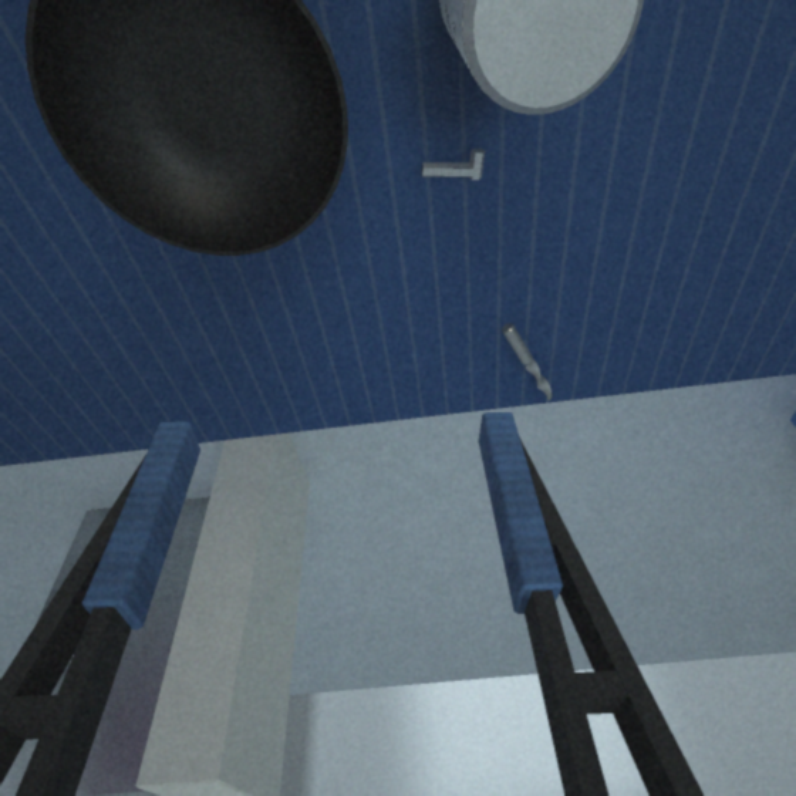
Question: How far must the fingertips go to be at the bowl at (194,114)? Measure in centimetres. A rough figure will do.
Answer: 31

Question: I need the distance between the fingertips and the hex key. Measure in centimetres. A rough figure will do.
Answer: 30

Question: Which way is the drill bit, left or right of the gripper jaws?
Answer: right

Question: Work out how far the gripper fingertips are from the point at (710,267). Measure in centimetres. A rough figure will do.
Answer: 43

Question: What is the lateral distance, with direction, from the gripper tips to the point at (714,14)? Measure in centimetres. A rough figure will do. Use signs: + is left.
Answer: -21

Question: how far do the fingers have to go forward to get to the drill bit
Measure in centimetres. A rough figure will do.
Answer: 29

